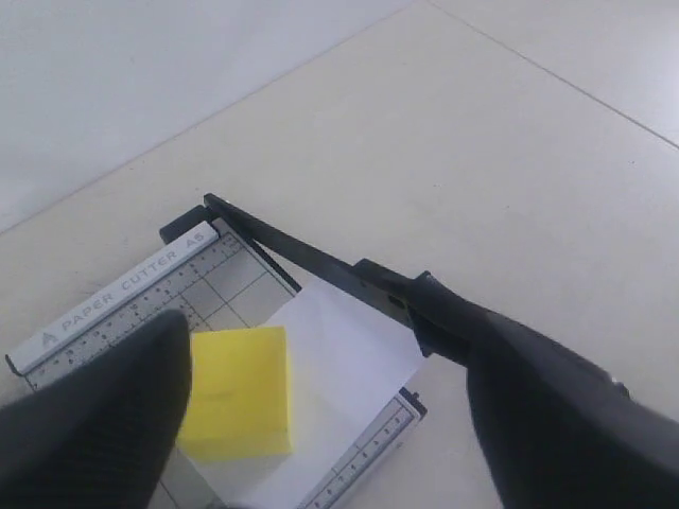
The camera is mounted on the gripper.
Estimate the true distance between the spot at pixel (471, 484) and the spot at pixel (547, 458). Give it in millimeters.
299 millimeters
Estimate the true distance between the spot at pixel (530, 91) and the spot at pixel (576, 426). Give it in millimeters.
541 millimeters
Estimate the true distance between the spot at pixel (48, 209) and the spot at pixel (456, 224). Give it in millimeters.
370 millimeters
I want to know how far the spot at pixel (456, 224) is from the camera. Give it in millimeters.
458 millimeters
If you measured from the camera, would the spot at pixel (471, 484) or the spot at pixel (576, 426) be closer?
the spot at pixel (576, 426)
